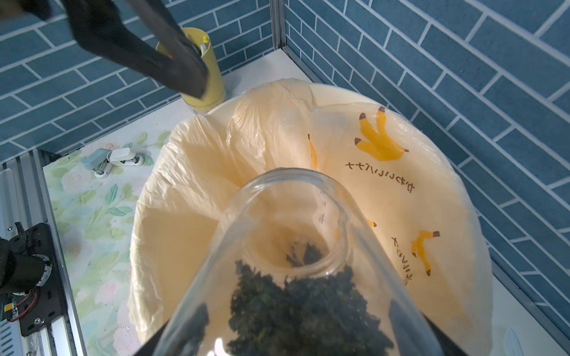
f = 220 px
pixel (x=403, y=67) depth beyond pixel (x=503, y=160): 7.2cm.
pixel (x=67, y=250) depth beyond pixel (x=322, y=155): 19.9cm.
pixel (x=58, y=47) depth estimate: 45.8cm.
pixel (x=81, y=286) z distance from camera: 42.8cm.
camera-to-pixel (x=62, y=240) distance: 46.5cm.
